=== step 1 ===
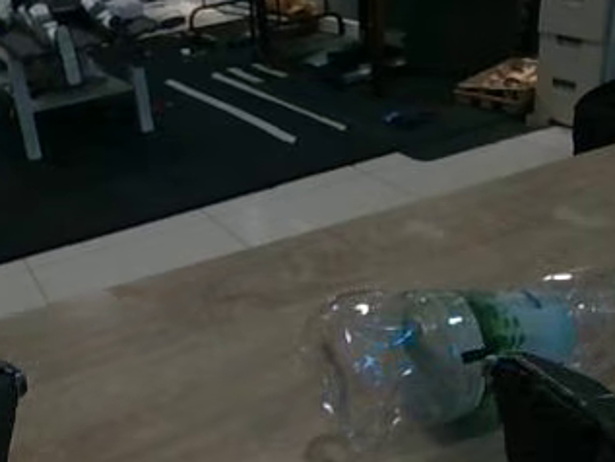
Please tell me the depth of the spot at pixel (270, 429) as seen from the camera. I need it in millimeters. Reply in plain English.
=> It's 363 mm away.
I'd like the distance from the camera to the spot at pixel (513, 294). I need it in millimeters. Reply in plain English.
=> About 353 mm.
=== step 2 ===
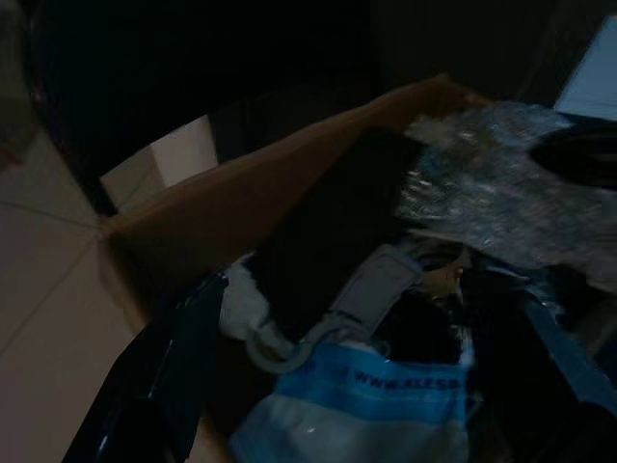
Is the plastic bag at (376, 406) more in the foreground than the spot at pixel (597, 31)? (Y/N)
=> Y.
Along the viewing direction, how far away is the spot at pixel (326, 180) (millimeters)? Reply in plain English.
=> Somewhere near 468 mm.
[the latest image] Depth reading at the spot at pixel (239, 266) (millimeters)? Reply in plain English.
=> I'd estimate 469 mm.
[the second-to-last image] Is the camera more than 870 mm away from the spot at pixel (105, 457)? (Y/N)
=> N.
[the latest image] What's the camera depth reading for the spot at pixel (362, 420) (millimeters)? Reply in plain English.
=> Approximately 343 mm.
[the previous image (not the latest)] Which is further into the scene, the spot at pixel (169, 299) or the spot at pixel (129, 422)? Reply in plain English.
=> The spot at pixel (169, 299) is further away.
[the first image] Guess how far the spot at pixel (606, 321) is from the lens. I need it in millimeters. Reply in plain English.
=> Approximately 358 mm.
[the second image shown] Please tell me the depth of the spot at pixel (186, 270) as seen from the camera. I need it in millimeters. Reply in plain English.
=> 437 mm, roughly.
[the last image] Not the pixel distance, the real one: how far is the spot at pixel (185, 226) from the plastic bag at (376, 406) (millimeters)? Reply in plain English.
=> Close to 247 mm.
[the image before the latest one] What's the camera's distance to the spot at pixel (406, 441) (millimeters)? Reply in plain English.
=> Looks like 353 mm.
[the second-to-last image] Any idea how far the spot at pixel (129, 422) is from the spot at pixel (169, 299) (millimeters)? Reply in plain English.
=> Around 114 mm.
